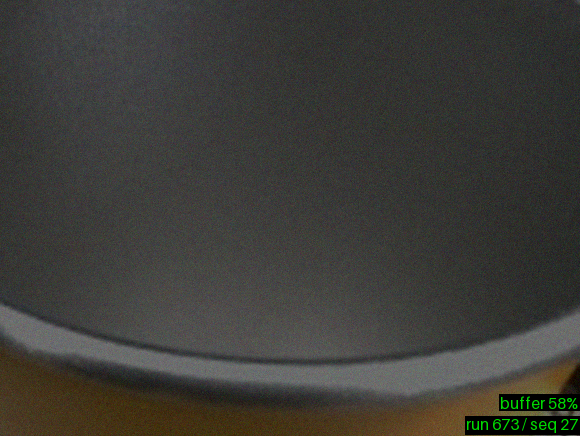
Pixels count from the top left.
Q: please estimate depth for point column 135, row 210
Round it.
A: 11 cm.
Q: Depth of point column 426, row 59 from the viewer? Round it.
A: 9 cm.
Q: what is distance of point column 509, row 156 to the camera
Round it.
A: 9 cm.
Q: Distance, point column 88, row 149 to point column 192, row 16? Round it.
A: 2 cm.
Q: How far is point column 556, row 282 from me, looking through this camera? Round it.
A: 8 cm.
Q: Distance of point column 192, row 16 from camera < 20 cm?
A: Yes.
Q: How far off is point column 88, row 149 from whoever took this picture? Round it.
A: 10 cm.
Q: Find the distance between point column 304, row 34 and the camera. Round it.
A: 10 cm.
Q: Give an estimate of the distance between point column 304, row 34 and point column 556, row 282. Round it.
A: 4 cm.
